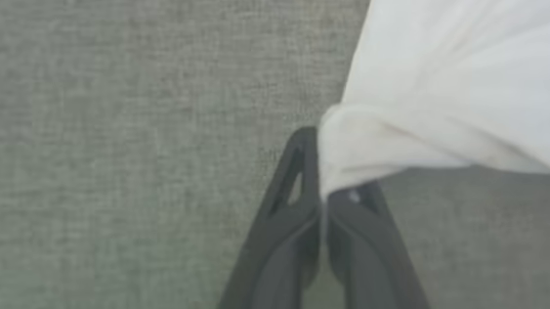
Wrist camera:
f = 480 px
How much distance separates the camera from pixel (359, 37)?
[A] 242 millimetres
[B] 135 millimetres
[B]
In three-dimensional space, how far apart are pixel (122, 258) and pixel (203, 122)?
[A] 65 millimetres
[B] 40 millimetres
[B]
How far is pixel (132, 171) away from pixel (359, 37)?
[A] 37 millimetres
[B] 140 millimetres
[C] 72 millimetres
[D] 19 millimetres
[C]
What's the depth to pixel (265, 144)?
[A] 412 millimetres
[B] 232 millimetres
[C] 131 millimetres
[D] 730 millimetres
[C]
